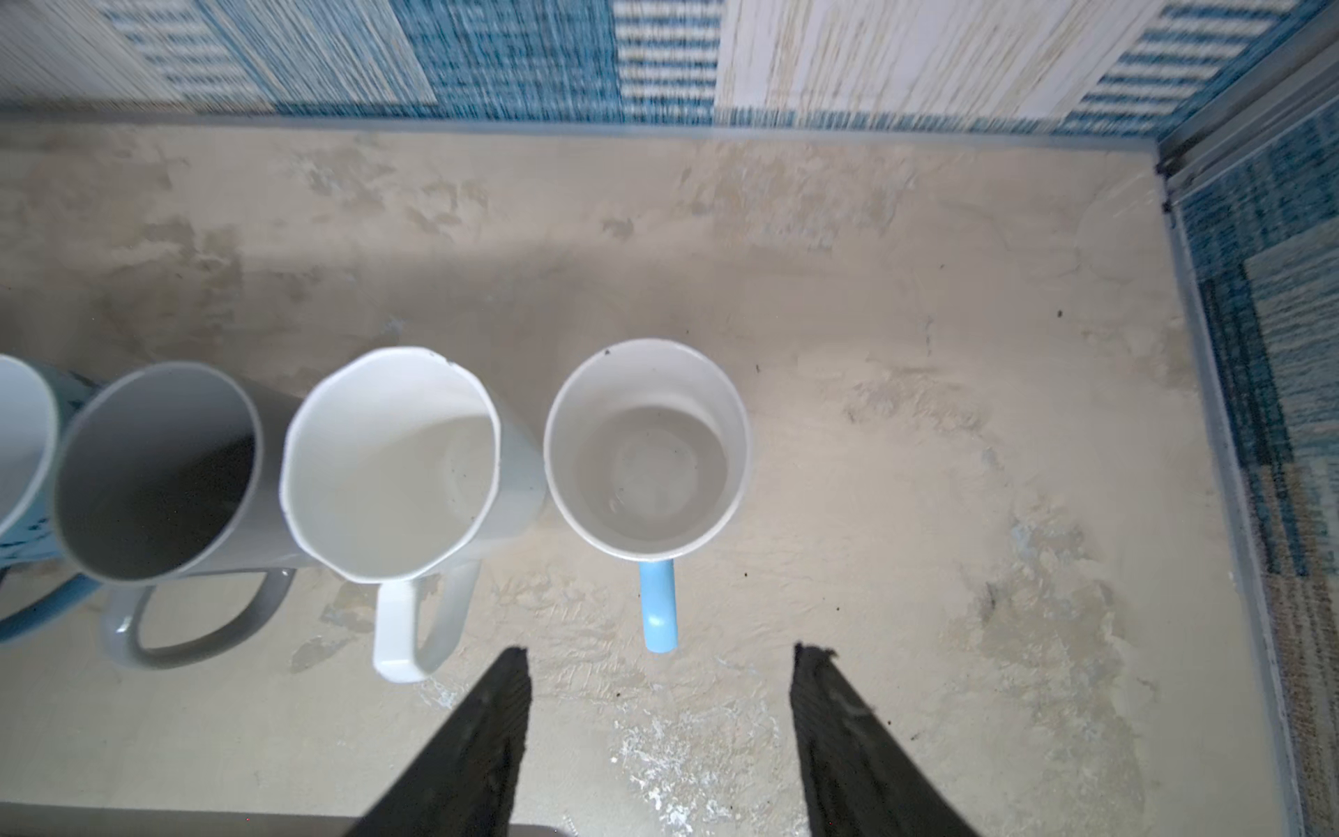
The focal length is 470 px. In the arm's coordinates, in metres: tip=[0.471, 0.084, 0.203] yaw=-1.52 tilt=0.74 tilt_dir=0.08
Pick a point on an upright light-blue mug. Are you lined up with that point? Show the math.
Upright light-blue mug: at (647, 448)
Spot straight below the gripper: (663, 620)
Error right in the picture ≈ -0.010 m
Error up in the picture ≈ 0.080 m
Picture right, in the arm's axes = (cos(yaw), sin(yaw)) = (cos(-1.52), sin(-1.52)) = (0.051, -0.999)
Picture up, in the arm's axes = (-sin(yaw), cos(yaw)) = (0.999, 0.051)
Move = error right · picture right + error up · picture up = -0.010 · (0.051, -0.999) + 0.080 · (0.999, 0.051) = (0.079, 0.014) m
Goal = tip + move = (0.471, 0.084) + (0.079, 0.014) = (0.550, 0.098) m
Length of the move = √(0.079² + 0.014²) = 0.080 m
Lined up (within 0.02 m)? 0.080 ≥ 0.02, so no
